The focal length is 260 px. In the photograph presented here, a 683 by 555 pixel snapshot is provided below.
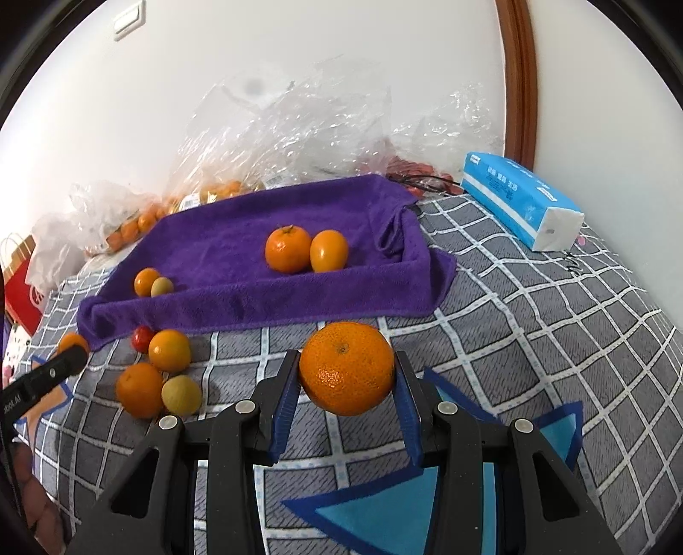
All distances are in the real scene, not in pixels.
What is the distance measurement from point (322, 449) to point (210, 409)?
0.076 meters

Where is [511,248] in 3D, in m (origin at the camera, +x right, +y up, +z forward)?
(0.159, 0.041, 0.215)

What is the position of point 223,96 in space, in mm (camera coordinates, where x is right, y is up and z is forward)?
(-184, 291, 281)

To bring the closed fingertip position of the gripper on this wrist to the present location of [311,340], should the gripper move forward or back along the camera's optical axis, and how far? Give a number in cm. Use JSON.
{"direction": "back", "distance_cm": 1.9}

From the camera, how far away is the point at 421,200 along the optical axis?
32.1cm

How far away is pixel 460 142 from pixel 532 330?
0.360 metres

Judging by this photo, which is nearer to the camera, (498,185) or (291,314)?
(291,314)

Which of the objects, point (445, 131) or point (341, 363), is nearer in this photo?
point (341, 363)

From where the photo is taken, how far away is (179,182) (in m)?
0.366

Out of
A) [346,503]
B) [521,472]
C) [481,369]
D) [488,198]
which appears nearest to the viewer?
[521,472]

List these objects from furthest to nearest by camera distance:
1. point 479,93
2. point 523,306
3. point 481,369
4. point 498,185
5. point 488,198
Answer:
point 479,93, point 488,198, point 498,185, point 523,306, point 481,369

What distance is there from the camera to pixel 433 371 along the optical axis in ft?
0.474

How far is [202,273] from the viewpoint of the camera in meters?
0.245

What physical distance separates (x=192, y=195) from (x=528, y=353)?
0.485m

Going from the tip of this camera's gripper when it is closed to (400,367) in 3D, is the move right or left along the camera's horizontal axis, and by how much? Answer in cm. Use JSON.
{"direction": "right", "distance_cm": 2.0}

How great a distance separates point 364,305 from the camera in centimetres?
17.7

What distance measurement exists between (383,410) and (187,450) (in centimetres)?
10.2

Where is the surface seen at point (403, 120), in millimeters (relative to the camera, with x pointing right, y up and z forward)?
(107, 317, 407)

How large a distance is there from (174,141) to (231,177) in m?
0.187

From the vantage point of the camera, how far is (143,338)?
16.4 cm

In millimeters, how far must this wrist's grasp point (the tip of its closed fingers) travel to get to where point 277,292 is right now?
73

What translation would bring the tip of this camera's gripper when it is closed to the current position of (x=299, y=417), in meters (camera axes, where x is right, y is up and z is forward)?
(-0.027, -0.034, 0.003)

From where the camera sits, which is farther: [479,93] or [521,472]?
[479,93]

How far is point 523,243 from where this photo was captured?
228mm

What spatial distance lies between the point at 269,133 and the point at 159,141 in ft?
0.878

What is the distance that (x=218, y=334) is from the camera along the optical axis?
0.183 meters

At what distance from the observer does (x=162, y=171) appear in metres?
0.409
